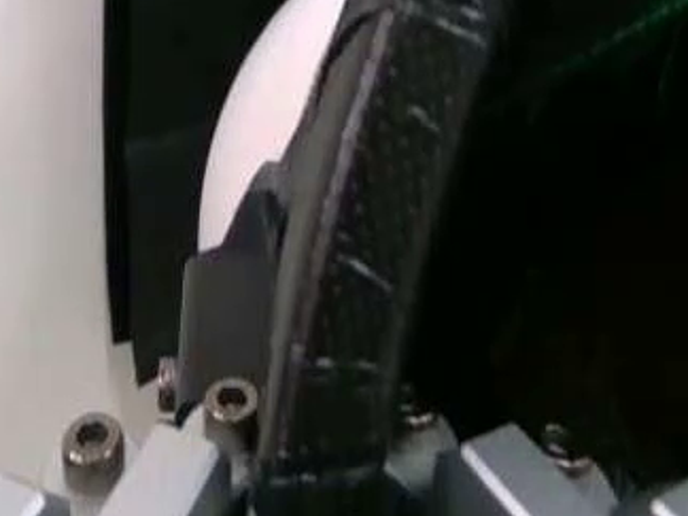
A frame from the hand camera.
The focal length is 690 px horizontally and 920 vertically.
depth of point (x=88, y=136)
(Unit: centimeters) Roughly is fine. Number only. 40
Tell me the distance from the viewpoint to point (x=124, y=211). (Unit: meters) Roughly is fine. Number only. 0.39
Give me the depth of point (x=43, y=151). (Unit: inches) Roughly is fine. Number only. 15
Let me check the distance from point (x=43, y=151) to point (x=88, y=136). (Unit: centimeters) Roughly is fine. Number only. 3
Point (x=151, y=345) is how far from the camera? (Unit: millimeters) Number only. 401
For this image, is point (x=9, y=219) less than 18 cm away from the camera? no
